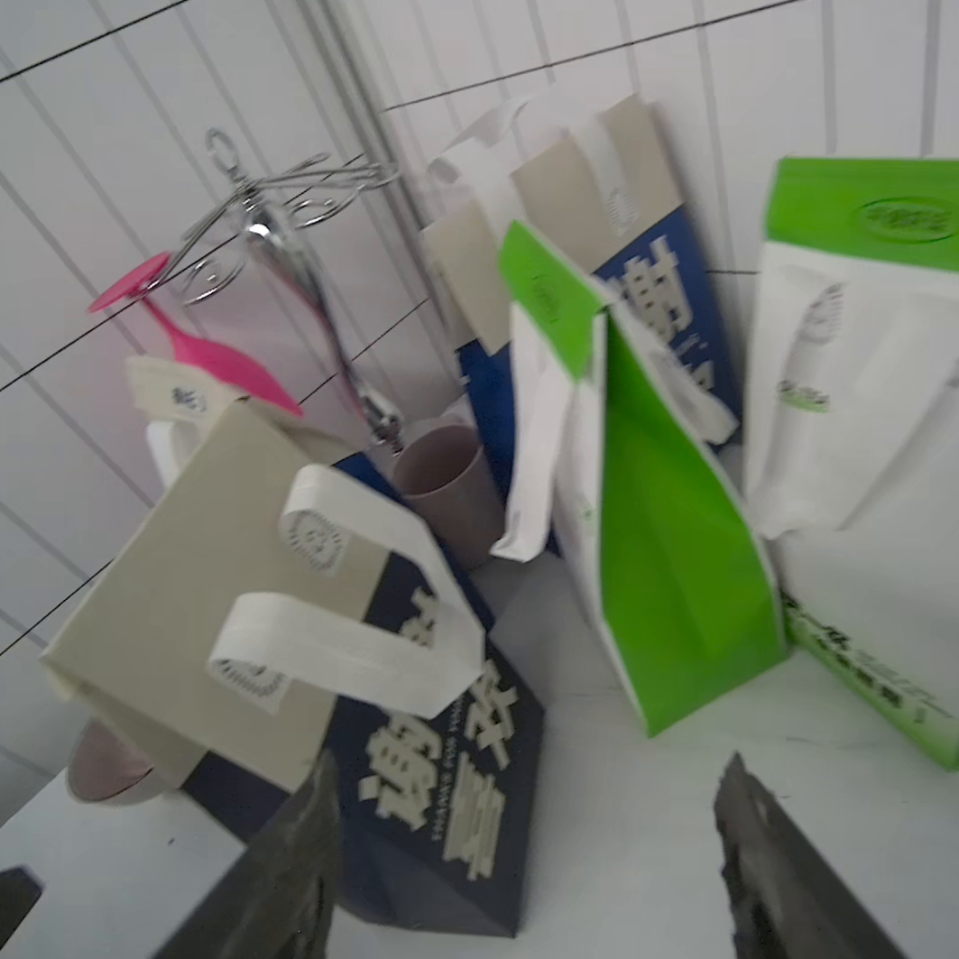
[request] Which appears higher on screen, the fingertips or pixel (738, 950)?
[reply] the fingertips
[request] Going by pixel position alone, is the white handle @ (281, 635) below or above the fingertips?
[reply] above
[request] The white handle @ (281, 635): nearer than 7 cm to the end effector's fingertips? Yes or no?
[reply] no
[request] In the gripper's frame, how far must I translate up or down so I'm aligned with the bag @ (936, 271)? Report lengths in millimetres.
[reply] up by 52
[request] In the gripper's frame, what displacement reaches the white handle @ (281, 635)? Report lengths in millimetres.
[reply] left by 90, down by 58, forward by 103
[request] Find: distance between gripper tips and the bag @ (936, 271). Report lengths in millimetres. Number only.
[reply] 205
